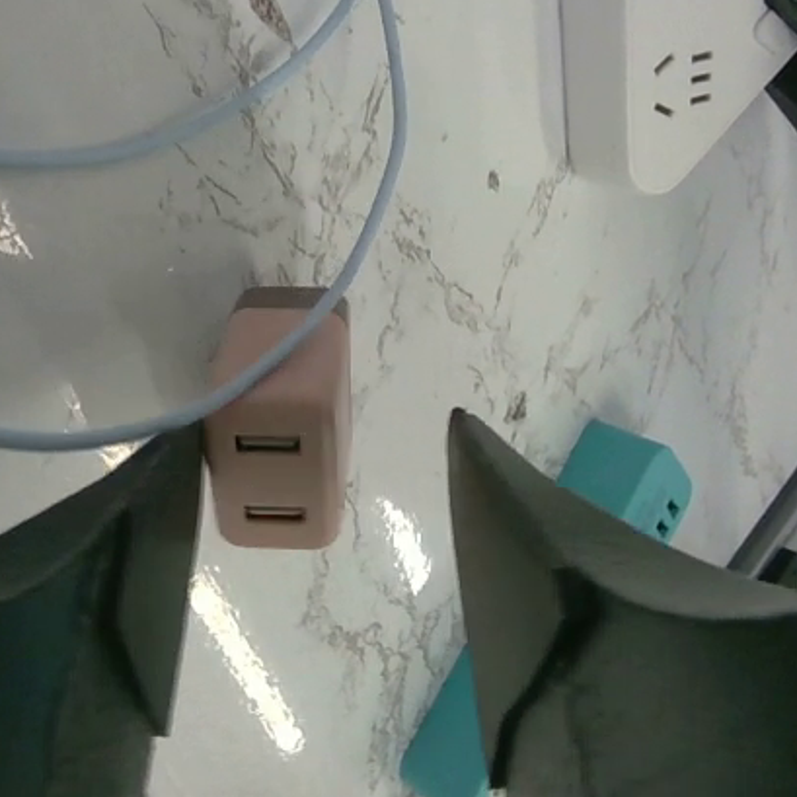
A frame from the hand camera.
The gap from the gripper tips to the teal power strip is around 7.2 in.
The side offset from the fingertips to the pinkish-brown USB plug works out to 0.4 in left.
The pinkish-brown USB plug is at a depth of 5.7 in.
